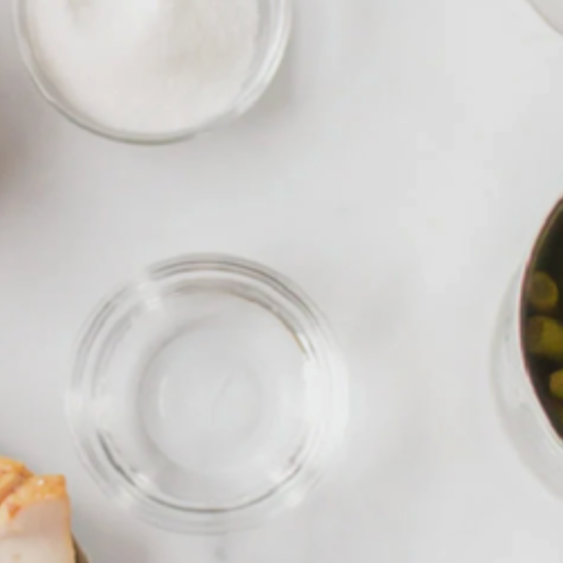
**Question:** What depth would a depth sensor at the camera report for the metal can at (528,376)?
A: 0.041 m
B: 0.084 m
C: 0.351 m
D: 0.172 m
**Answer:** C: 0.351 m

**Question:** Where along the depth axis is the small glass bowl at (206,394), counting from the camera?
A: 0.143 m
B: 0.245 m
C: 0.420 m
D: 0.722 m
**Answer:** C: 0.420 m

**Question:** Is distance camera to the point at (61,354) smaller than 0.9 m?
A: No
B: Yes
**Answer:** B: Yes

**Question:** Let me check the distance from the small glass bowl at (206,394) to the metal can at (528,376).
A: 0.064 m
B: 0.091 m
**Answer:** B: 0.091 m

**Question:** Is distance camera to the point at (356,322) smaller than 0.7 m?
A: No
B: Yes
**Answer:** B: Yes

